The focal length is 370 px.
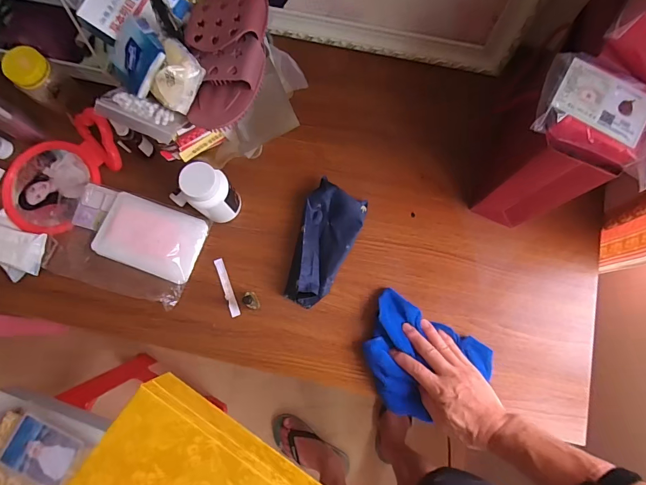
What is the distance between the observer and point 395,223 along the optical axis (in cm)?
56.6

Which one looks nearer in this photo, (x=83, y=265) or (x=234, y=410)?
(x=83, y=265)

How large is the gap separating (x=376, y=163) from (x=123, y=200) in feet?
1.282

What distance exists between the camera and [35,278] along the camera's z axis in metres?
0.559

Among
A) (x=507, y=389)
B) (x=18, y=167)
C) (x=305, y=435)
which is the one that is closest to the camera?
(x=507, y=389)

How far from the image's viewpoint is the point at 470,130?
0.548 meters

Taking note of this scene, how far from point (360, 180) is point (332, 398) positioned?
2.893ft

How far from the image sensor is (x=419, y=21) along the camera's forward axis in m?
0.602

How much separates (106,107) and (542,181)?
482mm

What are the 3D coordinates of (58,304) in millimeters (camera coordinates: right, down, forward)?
(-406, 95, 570)

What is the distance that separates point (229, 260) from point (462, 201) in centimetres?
36.5

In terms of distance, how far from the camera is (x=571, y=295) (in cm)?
54.0

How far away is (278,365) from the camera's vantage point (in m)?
0.530

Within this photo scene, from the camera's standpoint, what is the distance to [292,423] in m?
1.164

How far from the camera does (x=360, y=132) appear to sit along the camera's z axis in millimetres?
584

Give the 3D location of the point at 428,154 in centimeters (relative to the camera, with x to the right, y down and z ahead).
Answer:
(16.2, -13.6, 57.3)

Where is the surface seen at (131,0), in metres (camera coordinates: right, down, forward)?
(-0.206, -0.260, 0.400)

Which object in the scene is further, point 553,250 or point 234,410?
point 234,410

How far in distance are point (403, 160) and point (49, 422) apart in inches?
31.53

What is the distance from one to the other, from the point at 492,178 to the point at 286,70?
0.332m

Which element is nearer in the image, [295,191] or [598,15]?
[598,15]

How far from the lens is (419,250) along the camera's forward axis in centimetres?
55.8

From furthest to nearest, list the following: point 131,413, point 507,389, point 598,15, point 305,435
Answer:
point 305,435, point 507,389, point 598,15, point 131,413
